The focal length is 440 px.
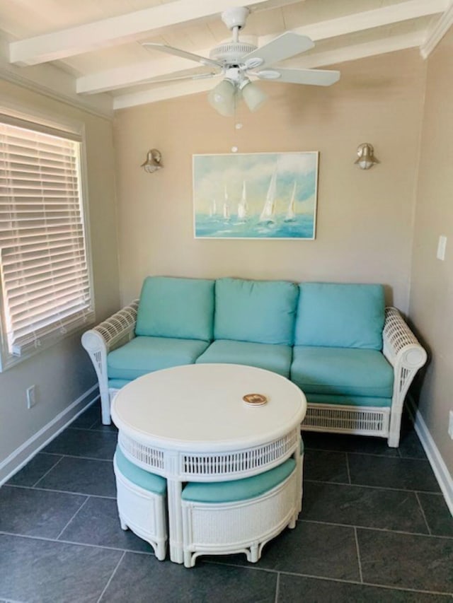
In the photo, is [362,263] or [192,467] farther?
[362,263]

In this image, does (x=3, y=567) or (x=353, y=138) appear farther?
(x=353, y=138)

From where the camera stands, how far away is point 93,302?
135 inches

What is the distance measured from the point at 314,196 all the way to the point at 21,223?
6.92 feet

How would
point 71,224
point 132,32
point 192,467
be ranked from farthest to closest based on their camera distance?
point 71,224 > point 132,32 > point 192,467

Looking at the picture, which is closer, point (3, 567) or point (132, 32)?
point (3, 567)

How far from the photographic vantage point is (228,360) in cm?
298

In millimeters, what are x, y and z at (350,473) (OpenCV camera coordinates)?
(718, 994, 2537)

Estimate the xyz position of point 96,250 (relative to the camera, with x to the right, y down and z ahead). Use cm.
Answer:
(-103, -40, 348)

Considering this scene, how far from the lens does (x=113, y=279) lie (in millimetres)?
3797

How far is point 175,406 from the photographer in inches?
82.3

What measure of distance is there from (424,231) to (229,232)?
1468mm

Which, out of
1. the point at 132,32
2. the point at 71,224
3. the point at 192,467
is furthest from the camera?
the point at 71,224

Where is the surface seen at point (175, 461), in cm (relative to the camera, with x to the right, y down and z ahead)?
(-21, 65, 179)

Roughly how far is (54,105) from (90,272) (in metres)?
1.17

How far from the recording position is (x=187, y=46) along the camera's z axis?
2791mm

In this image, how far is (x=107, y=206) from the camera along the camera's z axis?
364cm

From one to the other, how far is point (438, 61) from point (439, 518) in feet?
8.97

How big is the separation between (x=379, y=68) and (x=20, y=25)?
2.39m

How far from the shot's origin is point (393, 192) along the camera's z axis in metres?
3.35

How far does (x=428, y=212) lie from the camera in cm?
295

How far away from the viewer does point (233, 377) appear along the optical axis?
2.43 meters

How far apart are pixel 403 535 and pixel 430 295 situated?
146cm
